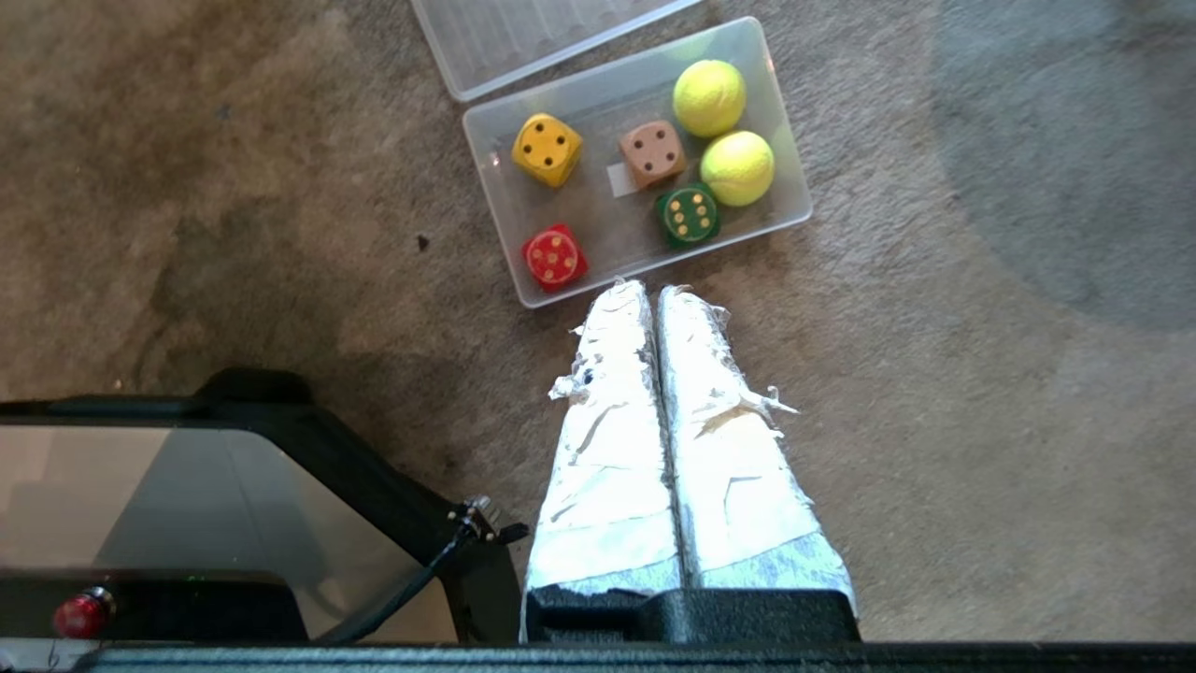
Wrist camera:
To make the lid's bounding box enclose the green die at [687, 208] as well, do you extend it on the left or right side?
right

Which direction word would mislead someone about where the lid is relative to the green die at [687, 208], right or left?
right

